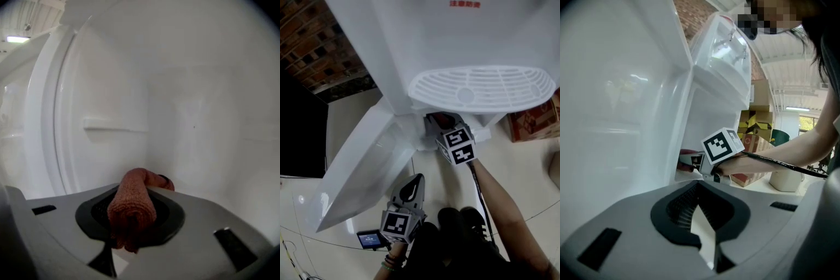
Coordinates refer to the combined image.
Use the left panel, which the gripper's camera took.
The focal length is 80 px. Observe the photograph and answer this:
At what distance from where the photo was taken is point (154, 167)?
0.584 ft

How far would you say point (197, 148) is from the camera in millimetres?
140

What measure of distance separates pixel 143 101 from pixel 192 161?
0.153 m

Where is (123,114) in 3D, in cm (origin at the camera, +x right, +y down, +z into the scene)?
(-2.6, -4.2, 12.9)

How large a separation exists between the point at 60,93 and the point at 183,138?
0.194 m

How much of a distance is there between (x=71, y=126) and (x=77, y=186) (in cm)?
7.5

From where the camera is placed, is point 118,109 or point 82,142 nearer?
point 82,142

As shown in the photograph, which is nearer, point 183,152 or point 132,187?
point 132,187

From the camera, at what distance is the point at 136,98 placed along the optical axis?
0.146 meters

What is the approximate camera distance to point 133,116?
14.6 centimetres

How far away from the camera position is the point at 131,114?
0.464ft

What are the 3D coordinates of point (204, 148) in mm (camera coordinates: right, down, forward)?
(119, 16, 134)

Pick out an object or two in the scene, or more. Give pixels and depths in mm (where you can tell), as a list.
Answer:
- rolled reddish cloth (132, 208)
- cabinet (202, 125): 132 mm

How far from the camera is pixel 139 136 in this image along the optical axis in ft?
0.525

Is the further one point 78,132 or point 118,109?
point 118,109

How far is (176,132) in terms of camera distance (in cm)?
15.5

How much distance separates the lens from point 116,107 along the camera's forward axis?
0.116 meters

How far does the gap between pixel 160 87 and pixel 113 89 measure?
102 mm
